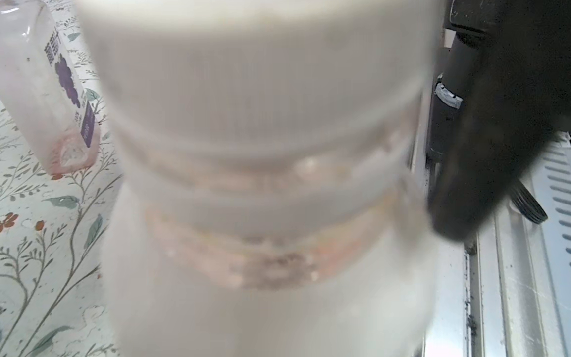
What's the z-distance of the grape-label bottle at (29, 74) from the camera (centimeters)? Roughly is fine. 24 cm
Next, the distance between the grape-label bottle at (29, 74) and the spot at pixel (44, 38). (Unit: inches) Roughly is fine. 1 in
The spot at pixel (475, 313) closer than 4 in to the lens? no
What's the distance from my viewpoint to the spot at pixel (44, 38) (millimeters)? 233 mm
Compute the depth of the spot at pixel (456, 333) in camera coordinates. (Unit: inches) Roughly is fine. 8 in
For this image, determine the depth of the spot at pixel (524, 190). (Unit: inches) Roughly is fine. 10 in
